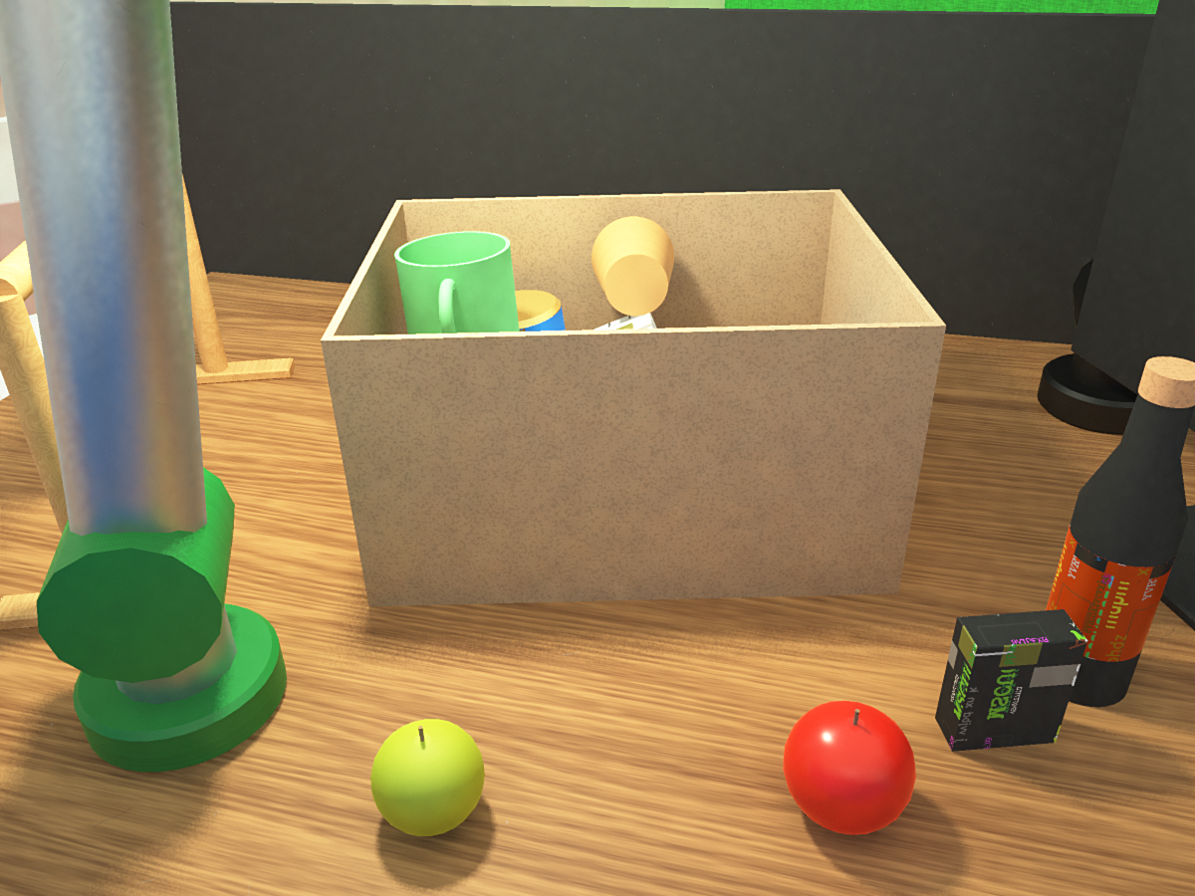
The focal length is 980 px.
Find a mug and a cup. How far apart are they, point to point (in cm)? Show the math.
Mug: at (457, 286), depth ≈ 73.0 cm
Cup: at (633, 264), depth ≈ 79.9 cm
Offset across the image ≈ 13.7 cm
Depth offset = 79.9 − 73.0 = 6.9 cm
Distance = √(offset across the image² + depth offset²) = √(13.7² + 6.9²) = 15.3 cm
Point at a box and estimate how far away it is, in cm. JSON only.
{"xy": [1009, 679], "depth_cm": 57.9}
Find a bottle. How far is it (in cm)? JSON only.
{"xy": [1127, 535], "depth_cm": 57.1}
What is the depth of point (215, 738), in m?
0.606
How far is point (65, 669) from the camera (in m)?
0.687
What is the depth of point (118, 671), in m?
0.571
